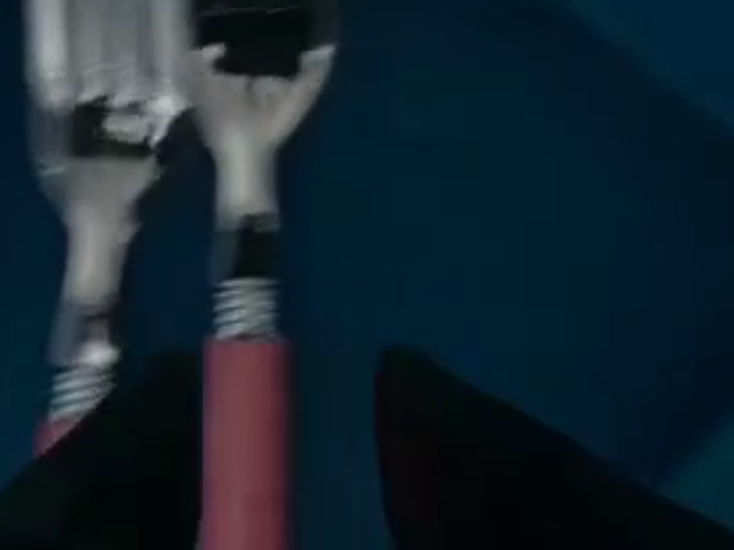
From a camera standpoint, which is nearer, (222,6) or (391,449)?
(391,449)

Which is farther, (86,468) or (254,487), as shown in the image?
(254,487)

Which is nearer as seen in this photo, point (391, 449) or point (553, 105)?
point (391, 449)

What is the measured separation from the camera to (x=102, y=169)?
0.480 ft

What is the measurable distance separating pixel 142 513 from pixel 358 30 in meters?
0.105

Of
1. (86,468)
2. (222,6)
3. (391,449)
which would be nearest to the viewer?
(86,468)

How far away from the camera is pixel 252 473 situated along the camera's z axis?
5.93 inches

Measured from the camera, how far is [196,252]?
0.152 metres

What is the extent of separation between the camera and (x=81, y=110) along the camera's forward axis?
0.469ft

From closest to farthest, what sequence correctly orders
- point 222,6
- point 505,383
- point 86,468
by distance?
point 86,468
point 222,6
point 505,383

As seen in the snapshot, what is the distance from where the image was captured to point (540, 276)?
15.9 cm

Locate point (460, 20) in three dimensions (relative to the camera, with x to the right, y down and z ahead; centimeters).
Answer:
(1.5, -4.4, 15.0)

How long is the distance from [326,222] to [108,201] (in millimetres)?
39

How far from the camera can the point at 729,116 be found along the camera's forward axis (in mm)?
153

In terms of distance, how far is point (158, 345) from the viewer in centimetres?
15.5

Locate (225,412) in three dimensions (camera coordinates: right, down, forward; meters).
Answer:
(-0.025, 0.024, 0.149)

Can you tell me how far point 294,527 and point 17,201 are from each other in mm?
79

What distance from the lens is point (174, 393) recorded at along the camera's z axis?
0.086 metres

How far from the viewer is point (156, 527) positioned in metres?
0.065

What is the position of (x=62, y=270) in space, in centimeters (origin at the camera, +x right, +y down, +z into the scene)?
(-5.5, -0.1, 15.1)

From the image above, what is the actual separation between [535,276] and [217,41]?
0.069m

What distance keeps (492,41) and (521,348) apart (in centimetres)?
5.4
